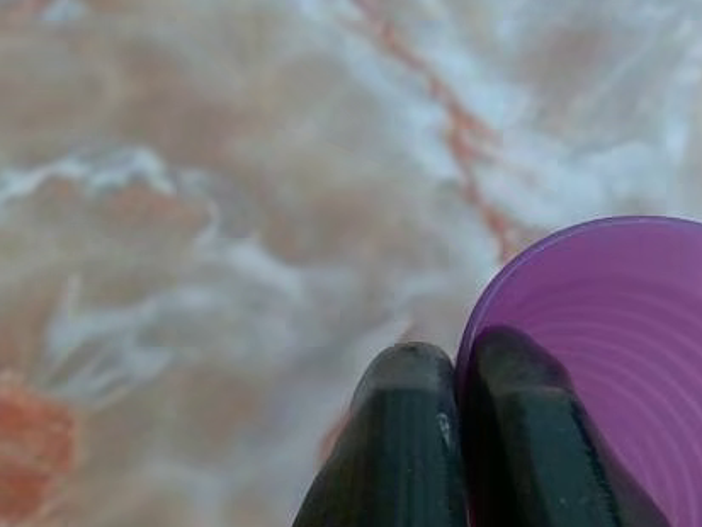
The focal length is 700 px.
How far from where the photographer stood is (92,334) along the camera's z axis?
0.680 feet

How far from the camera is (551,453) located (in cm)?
6.2

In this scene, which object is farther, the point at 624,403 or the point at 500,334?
the point at 624,403

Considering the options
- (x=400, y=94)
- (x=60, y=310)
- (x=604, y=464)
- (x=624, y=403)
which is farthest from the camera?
(x=400, y=94)

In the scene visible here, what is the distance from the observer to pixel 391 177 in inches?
10.36

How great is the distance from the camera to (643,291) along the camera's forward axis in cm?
11.9

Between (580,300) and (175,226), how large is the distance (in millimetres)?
153

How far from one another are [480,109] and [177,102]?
0.122m

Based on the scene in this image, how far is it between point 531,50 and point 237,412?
226 millimetres

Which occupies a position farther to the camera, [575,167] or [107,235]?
[575,167]

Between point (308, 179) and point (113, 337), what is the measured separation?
0.091m

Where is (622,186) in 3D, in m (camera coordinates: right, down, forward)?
(0.110, -0.031, 0.276)

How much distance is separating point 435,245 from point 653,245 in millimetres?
130

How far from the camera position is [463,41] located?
324mm

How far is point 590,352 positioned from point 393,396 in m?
0.065

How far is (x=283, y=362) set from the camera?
208 mm

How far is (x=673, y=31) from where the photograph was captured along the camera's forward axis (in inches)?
13.91

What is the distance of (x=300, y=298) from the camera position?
0.733 feet

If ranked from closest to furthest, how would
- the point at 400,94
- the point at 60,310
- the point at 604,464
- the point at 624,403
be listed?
the point at 604,464 → the point at 624,403 → the point at 60,310 → the point at 400,94

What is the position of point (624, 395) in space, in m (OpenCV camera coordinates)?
(0.052, 0.025, 0.126)

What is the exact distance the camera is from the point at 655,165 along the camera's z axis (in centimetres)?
28.6

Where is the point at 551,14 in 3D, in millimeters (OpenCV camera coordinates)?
(100, -124, 349)

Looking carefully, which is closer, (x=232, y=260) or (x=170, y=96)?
(x=232, y=260)
